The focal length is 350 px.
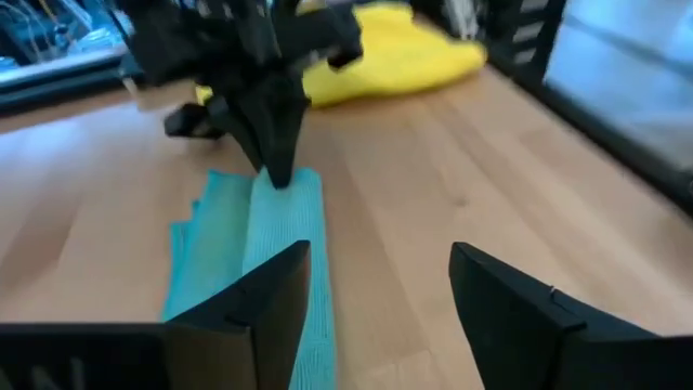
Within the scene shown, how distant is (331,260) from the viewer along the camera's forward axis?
0.236 m

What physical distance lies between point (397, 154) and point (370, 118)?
0.205 feet

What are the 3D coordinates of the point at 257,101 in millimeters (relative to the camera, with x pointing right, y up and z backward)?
(-70, 73, -263)

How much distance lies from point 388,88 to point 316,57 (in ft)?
0.405

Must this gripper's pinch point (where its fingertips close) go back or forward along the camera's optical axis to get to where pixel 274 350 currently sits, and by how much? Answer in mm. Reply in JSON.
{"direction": "back", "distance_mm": 42}

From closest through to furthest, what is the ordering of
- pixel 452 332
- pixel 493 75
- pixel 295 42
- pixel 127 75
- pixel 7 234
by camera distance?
pixel 452 332, pixel 295 42, pixel 7 234, pixel 493 75, pixel 127 75

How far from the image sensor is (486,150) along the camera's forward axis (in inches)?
11.55

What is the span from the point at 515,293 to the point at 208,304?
0.060m

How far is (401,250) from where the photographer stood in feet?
0.771

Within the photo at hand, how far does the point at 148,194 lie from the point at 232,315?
294 mm

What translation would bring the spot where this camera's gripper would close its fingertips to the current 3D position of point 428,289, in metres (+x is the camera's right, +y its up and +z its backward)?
(0.038, -0.037, -0.104)

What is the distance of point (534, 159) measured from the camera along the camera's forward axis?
0.278 metres

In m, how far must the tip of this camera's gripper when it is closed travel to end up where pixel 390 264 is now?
0.123

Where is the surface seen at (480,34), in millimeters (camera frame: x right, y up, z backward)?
(165, 208, -441)

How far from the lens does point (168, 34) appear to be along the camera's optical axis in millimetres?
219

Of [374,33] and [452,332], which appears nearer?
[452,332]

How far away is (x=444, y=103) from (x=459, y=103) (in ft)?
0.048

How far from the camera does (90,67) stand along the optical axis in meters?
0.486

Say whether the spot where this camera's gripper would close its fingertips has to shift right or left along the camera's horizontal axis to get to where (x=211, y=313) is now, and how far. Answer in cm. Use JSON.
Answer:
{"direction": "left", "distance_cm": 3.5}

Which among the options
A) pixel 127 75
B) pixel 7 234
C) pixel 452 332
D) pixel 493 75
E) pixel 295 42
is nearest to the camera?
pixel 452 332

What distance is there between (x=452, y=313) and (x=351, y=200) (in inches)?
4.42

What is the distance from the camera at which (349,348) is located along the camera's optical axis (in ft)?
0.638

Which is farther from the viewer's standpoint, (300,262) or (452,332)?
(452,332)

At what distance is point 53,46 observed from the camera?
187.5 cm

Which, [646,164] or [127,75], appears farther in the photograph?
[127,75]

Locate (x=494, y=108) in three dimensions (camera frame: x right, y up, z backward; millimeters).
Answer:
(138, 85, -332)

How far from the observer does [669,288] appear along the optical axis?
0.640 feet
